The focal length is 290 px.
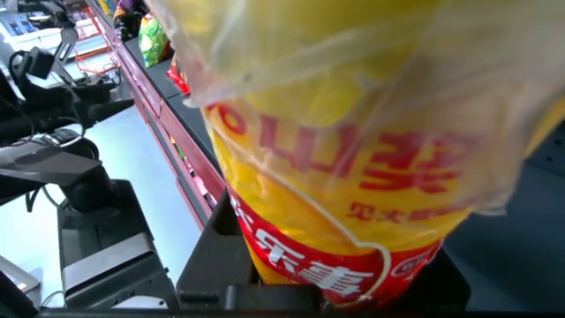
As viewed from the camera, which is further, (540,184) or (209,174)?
(209,174)

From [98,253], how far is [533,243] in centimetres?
61.2

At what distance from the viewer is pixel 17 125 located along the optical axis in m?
0.446

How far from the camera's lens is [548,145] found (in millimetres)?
319

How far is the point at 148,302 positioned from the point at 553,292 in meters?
0.498

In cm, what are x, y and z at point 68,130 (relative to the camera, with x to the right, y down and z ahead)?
(-37.6, -5.0, 50.5)

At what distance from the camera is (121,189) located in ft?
2.087

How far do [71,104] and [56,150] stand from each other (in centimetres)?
8.3

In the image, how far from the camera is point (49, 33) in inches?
101.77

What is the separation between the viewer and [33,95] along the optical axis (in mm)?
458

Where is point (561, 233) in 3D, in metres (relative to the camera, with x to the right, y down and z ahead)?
(0.261, 0.070, 0.265)

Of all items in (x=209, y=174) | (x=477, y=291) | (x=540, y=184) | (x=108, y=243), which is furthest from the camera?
(x=108, y=243)

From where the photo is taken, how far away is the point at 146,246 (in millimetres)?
511

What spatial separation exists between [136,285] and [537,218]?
558 mm

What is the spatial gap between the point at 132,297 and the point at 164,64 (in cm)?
58.8

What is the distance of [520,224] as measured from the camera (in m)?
0.279

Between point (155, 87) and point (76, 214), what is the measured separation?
32.4 cm

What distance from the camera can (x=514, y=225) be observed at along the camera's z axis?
279 millimetres

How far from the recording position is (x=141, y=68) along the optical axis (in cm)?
80.0

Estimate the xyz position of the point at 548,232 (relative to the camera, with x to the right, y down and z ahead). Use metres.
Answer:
(0.252, 0.070, 0.268)

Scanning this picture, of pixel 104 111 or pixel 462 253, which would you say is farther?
pixel 104 111

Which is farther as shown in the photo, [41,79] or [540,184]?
[41,79]

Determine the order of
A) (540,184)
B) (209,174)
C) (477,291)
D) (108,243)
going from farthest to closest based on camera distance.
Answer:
(108,243) > (209,174) > (540,184) > (477,291)
